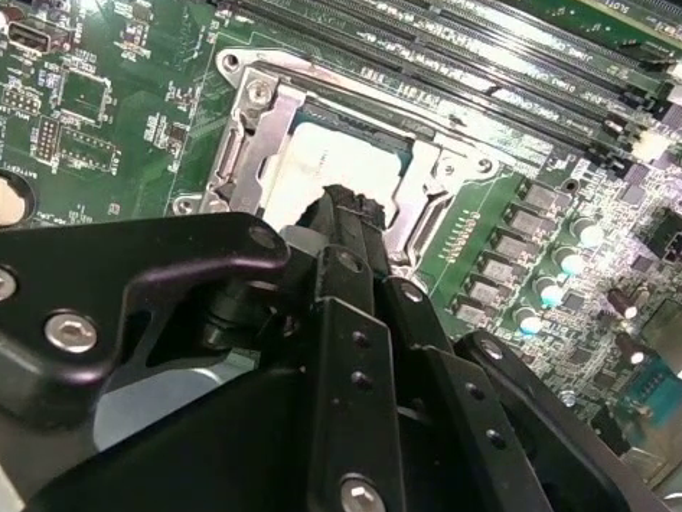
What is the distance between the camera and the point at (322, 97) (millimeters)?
190

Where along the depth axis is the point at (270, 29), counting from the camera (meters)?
0.183

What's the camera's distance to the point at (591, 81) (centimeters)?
18.9

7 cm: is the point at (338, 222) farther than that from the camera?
yes

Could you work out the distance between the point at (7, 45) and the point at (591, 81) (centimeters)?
19.5

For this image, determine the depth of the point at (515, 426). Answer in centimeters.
10.7

